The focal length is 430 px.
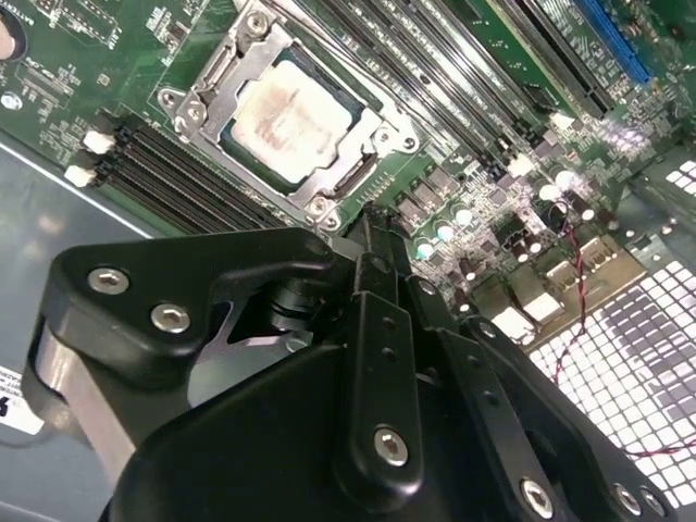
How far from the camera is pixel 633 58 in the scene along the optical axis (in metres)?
0.170

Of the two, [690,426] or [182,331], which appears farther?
[690,426]

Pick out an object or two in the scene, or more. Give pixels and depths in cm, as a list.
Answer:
- bare grey metal cover [214,104]: 18.3 cm
- chip [293,113]: 18.5 cm

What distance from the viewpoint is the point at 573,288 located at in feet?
0.737

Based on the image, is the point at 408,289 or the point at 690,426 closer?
the point at 408,289

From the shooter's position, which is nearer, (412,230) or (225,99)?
(225,99)

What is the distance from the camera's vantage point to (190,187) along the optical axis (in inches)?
8.20

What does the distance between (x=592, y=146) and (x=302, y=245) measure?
0.164 meters

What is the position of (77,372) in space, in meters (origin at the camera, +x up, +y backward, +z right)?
(-0.018, -0.068, -0.043)

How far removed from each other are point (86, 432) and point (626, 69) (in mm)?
221

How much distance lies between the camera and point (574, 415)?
93 mm

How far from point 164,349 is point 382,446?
0.036 metres

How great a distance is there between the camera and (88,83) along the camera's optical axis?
0.185 metres

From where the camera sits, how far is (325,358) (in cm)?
8.3

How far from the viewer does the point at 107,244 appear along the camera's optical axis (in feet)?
0.253

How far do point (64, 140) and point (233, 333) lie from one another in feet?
0.526

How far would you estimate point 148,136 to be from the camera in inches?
7.64

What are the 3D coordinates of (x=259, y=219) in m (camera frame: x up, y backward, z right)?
(0.020, -0.218, -0.044)
